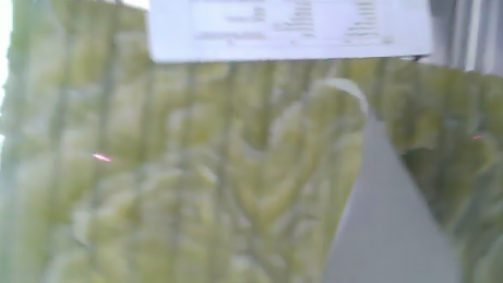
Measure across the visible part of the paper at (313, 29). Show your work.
True size: about 30.1 cm
Edges: (148, 29), (431, 29)
Size in the image = 431 - 148 = 283 px
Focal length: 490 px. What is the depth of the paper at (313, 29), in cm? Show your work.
Depth = focal length * true size / size in the image = 490 * 30.1 / 283 = 52.1 cm
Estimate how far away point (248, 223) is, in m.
0.518
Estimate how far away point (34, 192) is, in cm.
48.8
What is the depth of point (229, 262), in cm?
51.5
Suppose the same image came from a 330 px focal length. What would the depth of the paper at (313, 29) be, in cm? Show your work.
Depth = focal length * true size / size in the image = 330 * 30.1 / 283 = 35.1 cm
